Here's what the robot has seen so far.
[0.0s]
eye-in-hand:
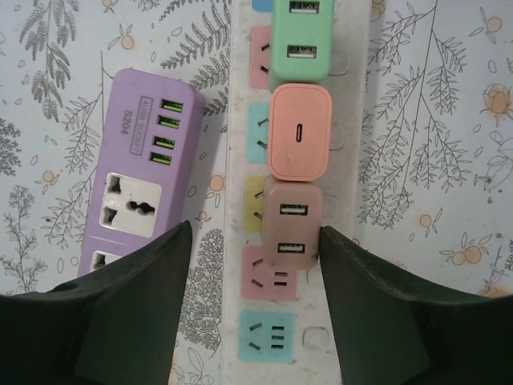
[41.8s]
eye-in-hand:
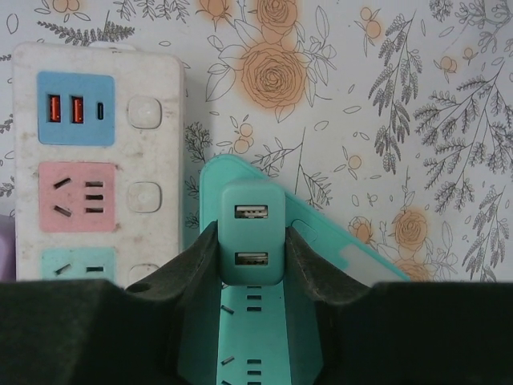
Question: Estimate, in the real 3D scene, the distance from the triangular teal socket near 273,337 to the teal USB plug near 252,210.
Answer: The direct distance between the triangular teal socket near 273,337 and the teal USB plug near 252,210 works out to 0.084 meters.

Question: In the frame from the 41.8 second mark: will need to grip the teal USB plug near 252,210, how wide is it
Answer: The teal USB plug near 252,210 measures 0.025 meters across.

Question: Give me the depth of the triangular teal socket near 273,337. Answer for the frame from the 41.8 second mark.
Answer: Measured from the camera, the triangular teal socket near 273,337 is 0.166 meters away.

